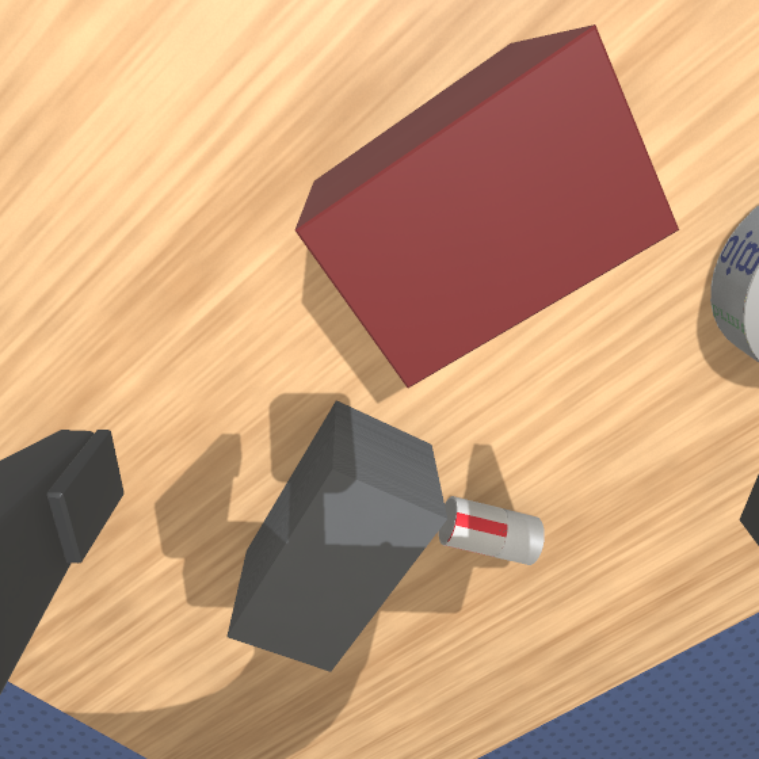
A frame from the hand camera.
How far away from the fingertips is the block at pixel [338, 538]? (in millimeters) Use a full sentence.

Distance from the claw tips to the block at pixel [338, 538] is estimated at 167 millimeters.

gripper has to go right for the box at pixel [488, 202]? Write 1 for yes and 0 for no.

1

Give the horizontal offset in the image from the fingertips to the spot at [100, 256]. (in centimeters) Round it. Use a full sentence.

To be in line with the spot at [100, 256], the fingertips should slide 13 centimeters left.

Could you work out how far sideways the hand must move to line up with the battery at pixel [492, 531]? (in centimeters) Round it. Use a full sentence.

The TCP must translate sideways to align with the battery at pixel [492, 531], by 5 centimeters right.

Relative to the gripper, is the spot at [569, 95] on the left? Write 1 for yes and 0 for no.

0

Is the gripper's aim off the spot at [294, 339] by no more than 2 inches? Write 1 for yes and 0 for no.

0

